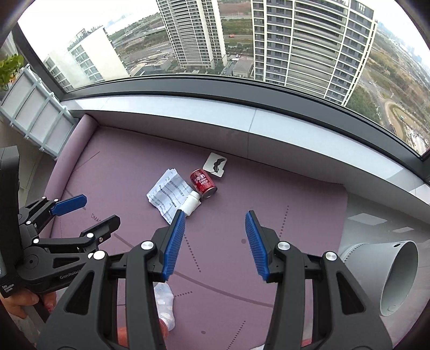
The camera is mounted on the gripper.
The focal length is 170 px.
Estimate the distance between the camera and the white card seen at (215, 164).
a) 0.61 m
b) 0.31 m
a

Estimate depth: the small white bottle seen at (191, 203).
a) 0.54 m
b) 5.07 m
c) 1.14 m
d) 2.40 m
a

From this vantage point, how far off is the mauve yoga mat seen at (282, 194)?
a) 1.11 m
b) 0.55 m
b

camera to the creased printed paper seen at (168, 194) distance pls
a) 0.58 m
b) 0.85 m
a

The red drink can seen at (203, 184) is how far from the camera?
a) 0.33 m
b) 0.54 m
b

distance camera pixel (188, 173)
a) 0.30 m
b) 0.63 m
b

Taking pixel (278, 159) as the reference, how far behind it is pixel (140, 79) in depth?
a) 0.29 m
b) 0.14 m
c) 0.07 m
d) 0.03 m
b

